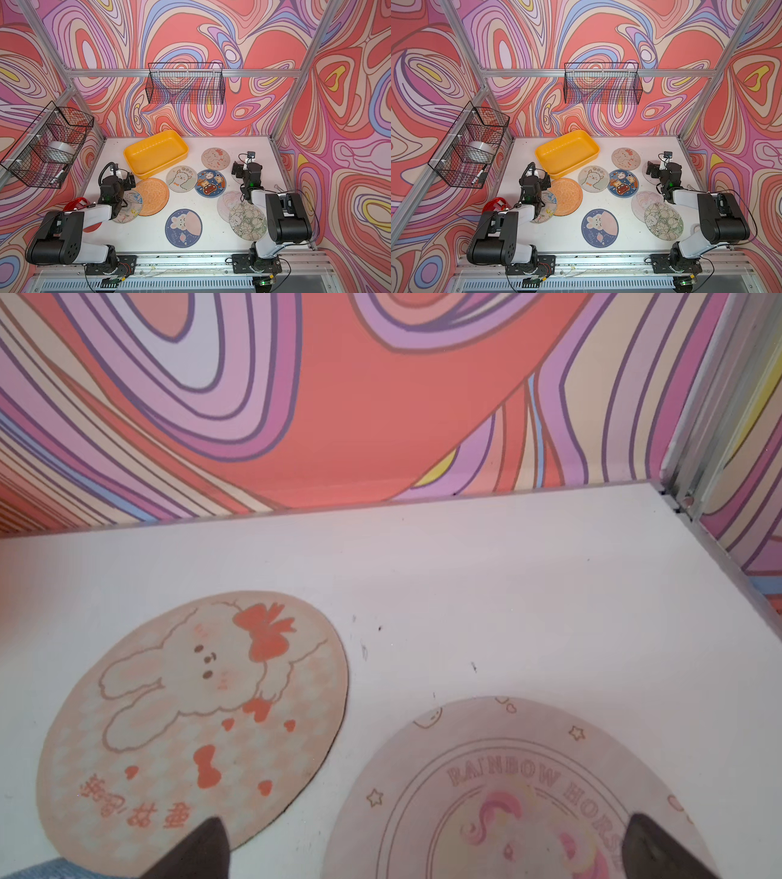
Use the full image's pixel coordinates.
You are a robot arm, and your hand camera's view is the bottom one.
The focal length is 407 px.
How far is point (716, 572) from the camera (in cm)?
31.5
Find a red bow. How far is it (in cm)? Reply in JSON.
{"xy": [207, 768], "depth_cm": 22.1}
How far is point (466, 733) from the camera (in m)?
0.23
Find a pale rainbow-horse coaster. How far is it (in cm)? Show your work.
Position in the image: (501, 829)
Edge pixels: (332, 833), (696, 833)
Size in pixels = 696 - 332 = 364 px
True size: about 17.7 cm
Distance from the camera = focal length * true size / size in pixels = 407 * 17.7 / 364 = 19.8 cm
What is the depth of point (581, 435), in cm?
39.6
